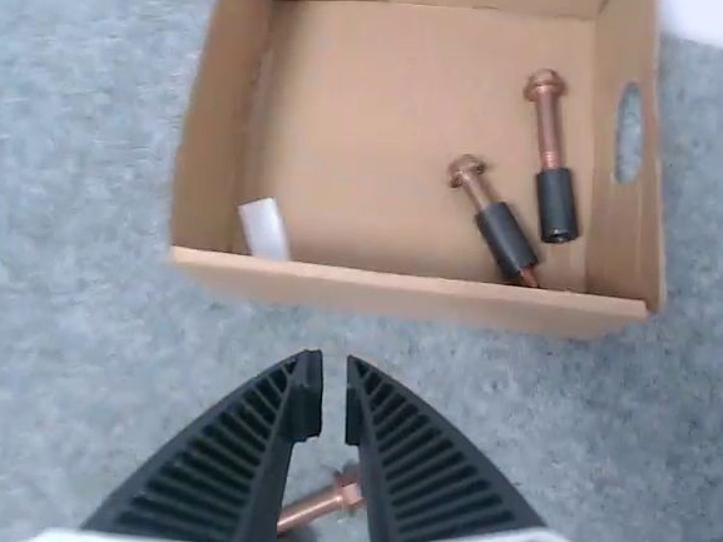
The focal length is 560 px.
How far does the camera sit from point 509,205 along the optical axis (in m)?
0.287

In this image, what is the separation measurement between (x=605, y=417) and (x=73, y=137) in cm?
31.0

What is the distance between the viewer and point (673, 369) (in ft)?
0.864

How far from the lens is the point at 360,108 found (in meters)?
0.306

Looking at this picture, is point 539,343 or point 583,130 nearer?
point 539,343

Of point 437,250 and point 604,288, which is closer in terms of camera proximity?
point 604,288

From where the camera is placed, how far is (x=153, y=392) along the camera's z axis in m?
0.276

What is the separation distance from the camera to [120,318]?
0.940 ft

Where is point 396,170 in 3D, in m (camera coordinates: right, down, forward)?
(0.018, -0.052, 0.296)

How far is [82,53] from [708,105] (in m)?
0.346

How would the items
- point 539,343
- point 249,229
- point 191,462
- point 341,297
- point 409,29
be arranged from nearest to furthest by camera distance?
1. point 191,462
2. point 341,297
3. point 539,343
4. point 249,229
5. point 409,29

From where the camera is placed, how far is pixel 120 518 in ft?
0.263

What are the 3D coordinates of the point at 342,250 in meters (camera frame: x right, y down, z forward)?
(-0.010, -0.010, 0.287)

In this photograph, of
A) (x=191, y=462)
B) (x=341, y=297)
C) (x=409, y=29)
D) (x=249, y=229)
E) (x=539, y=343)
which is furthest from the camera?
(x=409, y=29)

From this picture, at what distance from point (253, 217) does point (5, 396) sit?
0.149 m

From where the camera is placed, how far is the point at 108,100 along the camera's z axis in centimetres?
31.8

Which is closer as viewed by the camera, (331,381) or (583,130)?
(331,381)

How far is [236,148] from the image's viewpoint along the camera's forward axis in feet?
0.958

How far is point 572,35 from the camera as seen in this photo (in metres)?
0.309

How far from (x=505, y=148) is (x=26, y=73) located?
272mm

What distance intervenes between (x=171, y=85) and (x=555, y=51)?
212 millimetres

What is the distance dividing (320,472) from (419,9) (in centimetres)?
25.2

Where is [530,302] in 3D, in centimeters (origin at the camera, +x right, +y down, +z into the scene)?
(6.3, 1.2, 20.9)
